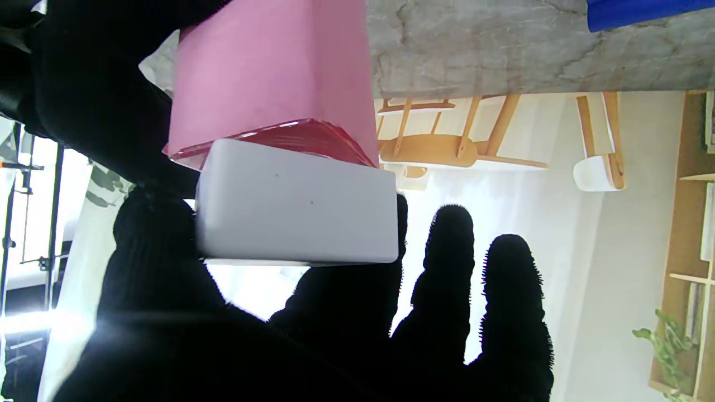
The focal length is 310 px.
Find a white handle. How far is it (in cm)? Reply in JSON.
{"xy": [295, 203], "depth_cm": 8.2}
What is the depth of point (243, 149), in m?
0.077
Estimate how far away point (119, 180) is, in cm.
94.8
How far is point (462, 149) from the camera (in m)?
0.484
